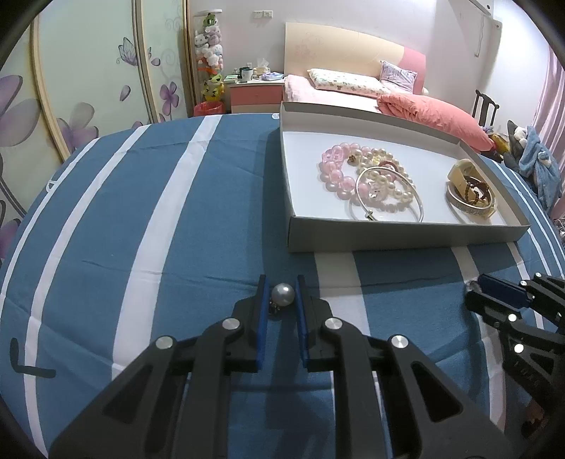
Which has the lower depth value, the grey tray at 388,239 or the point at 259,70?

The grey tray at 388,239.

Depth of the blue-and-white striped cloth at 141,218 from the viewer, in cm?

Approx. 16 cm.

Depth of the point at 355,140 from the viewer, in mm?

Approx. 256 mm.

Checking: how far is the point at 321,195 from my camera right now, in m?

Approx. 0.18 m.

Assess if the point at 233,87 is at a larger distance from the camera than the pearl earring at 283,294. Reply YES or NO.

YES.

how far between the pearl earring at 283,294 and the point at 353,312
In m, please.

Approx. 0.04 m.

